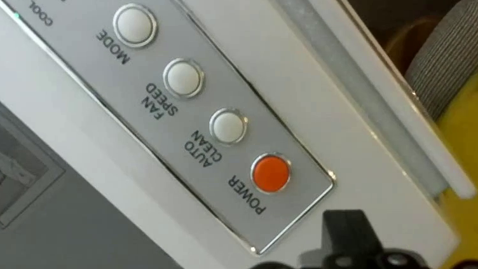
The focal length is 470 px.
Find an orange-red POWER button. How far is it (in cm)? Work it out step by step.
Location: (270, 172)
Endpoints: (252, 174), (290, 174)
Size in pixels = 290 - 252 = 38 px
Actual size ≈ 1.6 cm
Depth = focal length * actual size / size in pixels = 470 * 1.6 / 38 = 19.8 cm
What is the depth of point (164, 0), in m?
0.17
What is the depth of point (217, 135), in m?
0.19
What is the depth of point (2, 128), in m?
0.20
